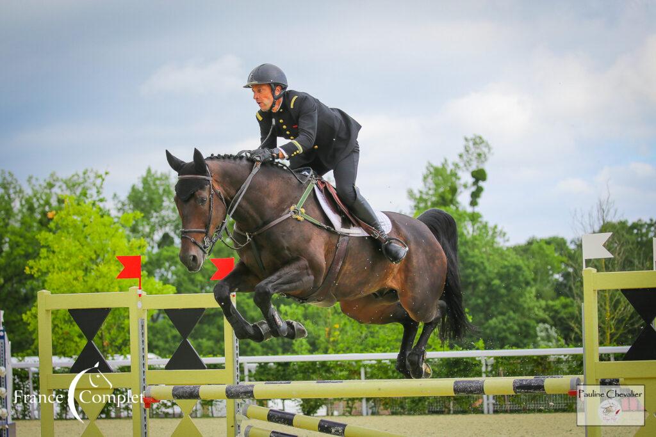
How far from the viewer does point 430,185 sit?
2199 inches

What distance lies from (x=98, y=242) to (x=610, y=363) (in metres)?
21.6

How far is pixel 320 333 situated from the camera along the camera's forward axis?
92.2ft

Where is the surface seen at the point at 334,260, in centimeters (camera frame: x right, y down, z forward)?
(4, 31, 984)

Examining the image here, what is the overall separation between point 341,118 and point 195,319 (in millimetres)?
2252

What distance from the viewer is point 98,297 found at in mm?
11266

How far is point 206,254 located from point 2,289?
38317 mm

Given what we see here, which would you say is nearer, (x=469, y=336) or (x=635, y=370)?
(x=635, y=370)

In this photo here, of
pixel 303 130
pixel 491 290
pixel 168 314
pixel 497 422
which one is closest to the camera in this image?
pixel 303 130

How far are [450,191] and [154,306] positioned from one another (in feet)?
146

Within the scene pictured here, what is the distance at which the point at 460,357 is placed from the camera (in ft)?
62.0

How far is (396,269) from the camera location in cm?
1116

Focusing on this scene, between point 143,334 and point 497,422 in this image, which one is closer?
point 143,334

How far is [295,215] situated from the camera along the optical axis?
30.3ft

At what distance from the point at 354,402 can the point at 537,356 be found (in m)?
2.89

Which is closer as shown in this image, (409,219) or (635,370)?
(635,370)

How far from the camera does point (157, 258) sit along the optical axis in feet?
189

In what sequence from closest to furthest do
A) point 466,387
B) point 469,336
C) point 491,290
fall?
point 466,387 → point 469,336 → point 491,290

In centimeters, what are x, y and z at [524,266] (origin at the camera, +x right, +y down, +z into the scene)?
(708, 173, 4784)

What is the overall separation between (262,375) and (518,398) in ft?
14.8

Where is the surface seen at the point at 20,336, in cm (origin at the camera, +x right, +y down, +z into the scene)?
(-960, 370, 4150)

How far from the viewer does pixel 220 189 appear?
8.71m

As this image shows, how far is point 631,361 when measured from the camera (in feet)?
28.0
